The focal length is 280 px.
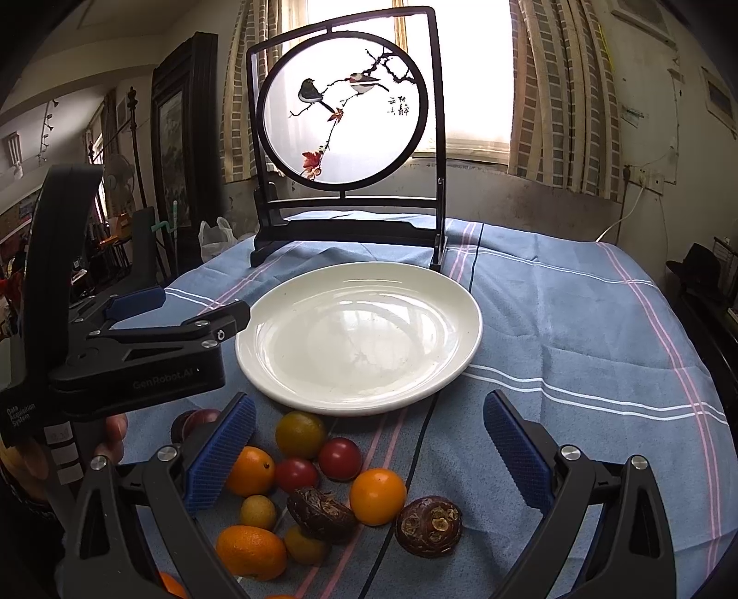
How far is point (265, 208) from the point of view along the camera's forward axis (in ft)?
1.69

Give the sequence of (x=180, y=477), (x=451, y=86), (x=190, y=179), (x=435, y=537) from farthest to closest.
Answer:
(x=190, y=179) > (x=451, y=86) > (x=435, y=537) > (x=180, y=477)

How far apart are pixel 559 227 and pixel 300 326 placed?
41.67 inches

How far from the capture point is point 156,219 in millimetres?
1504

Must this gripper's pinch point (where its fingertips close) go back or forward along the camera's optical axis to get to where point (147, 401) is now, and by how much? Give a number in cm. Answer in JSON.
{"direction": "back", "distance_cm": 4.6}

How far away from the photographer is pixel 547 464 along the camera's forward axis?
0.206ft

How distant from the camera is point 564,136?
1.971ft

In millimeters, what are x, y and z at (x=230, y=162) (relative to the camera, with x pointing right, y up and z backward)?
(-618, 665, -1010)

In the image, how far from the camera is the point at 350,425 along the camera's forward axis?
0.22 meters

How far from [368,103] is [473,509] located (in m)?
0.52

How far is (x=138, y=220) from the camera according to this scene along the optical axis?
1456 mm

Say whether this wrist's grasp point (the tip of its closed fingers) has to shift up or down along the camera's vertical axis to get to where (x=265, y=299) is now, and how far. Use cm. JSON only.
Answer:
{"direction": "up", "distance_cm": 5.4}

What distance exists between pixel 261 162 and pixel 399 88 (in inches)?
11.51

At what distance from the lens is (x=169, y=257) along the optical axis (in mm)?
1561

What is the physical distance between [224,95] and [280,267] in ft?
3.55

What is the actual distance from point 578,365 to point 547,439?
0.24 meters

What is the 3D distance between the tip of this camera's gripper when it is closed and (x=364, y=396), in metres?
0.11

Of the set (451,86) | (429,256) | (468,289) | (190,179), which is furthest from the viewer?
(190,179)

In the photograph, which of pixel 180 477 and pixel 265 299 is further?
pixel 265 299

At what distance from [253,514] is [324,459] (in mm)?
64

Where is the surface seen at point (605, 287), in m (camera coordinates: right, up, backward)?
(0.402, 0.044, -0.361)

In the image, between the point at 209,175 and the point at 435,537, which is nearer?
the point at 435,537

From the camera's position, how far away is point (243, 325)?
16.3cm

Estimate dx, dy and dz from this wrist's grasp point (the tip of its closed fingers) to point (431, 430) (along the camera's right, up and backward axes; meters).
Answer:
(0.045, -0.052, -0.071)

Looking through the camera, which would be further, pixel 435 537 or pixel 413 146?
pixel 413 146

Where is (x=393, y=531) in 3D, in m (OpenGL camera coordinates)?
(0.015, -0.140, -0.142)

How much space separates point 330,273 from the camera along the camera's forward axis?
39.2cm
